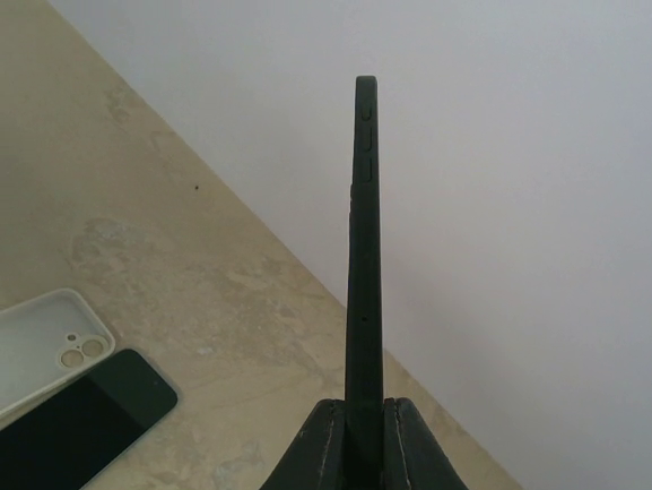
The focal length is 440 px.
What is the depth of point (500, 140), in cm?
40.7
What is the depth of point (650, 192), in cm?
37.2
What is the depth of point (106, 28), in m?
0.554
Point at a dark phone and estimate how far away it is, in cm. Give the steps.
Location: (57, 447)
Endpoints: (37, 406), (95, 474)
Apparent span = sqrt((95 - 37)^2 + (474 - 406)^2) = 89 px
True span ≈ 6.8 cm
Depth = focal length * true span / apparent span = 440 * 6.8 / 89 = 33.6 cm
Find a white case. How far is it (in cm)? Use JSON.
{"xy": [49, 333], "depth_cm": 36.7}
